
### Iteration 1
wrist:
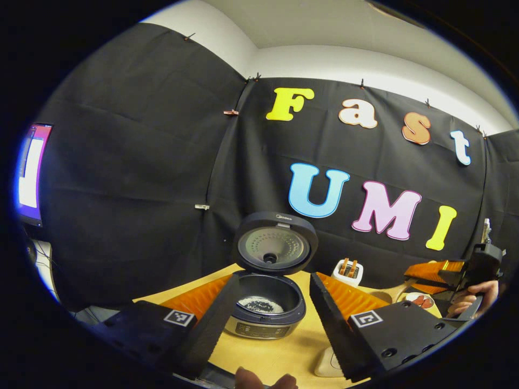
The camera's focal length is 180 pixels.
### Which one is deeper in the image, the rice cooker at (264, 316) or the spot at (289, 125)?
The spot at (289, 125) is farther.

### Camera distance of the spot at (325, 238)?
It's 87.8 cm away.

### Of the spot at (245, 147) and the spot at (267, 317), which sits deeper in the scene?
That's the spot at (245, 147).

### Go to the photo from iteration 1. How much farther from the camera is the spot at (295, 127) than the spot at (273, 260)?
Depth difference is 50.4 cm.

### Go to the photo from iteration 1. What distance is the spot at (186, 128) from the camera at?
That's 91.3 cm.


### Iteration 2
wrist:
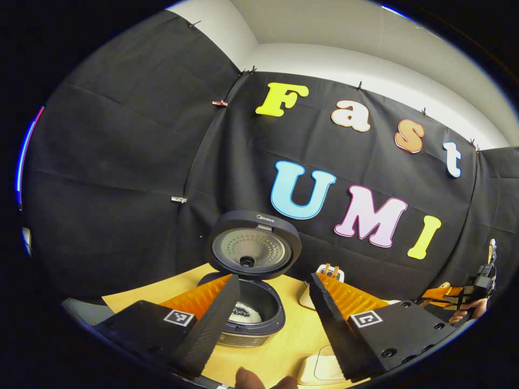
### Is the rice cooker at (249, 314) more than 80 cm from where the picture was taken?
No.

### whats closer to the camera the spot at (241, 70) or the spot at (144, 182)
The spot at (144, 182) is closest.

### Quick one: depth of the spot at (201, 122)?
It's 101.0 cm away.

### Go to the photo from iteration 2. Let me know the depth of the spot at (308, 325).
That's 43.9 cm.

